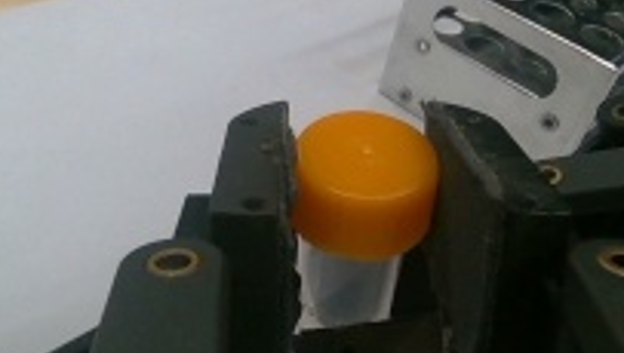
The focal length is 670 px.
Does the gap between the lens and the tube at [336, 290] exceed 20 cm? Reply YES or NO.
NO.
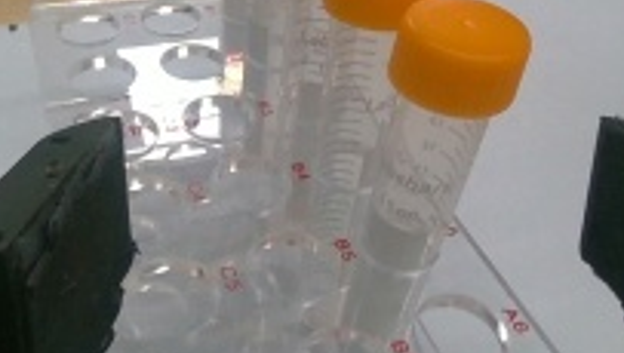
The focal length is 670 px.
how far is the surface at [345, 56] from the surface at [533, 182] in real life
15.8 cm.
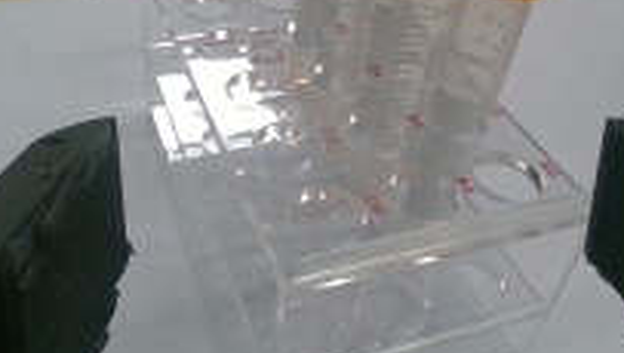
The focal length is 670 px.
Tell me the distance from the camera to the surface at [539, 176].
16.6 cm.
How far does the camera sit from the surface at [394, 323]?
17.3 cm.
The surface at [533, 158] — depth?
17.0 cm.
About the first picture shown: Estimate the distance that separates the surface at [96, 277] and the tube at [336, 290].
16.0 cm.
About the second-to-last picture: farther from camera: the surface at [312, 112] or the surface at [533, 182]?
The surface at [533, 182].
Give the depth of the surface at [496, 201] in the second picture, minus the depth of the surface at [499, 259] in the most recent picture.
8.3 cm.
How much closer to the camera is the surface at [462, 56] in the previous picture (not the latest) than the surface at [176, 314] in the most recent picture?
10.7 cm.
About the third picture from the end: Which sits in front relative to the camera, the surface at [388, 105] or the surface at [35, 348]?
The surface at [35, 348].
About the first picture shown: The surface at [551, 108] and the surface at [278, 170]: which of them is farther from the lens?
The surface at [551, 108].
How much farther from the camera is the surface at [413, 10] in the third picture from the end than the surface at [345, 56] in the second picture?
18.8 cm.
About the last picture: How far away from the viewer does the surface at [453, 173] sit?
16.3 cm.
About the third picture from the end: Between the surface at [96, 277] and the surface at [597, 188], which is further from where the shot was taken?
The surface at [96, 277].
